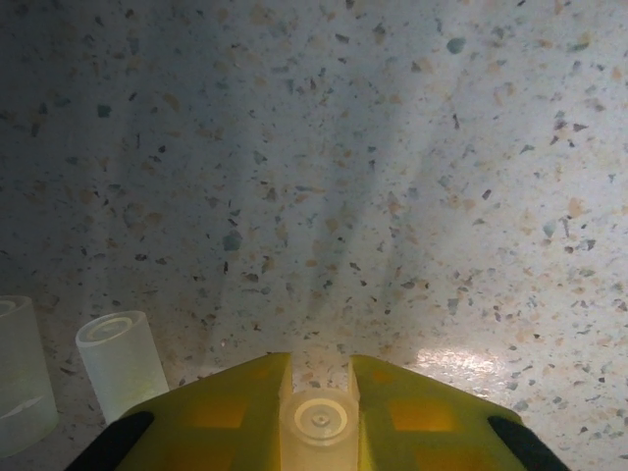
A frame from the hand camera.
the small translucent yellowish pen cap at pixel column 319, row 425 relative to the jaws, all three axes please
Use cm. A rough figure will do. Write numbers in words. right zero centimetres, down one centimetre, back one centimetre
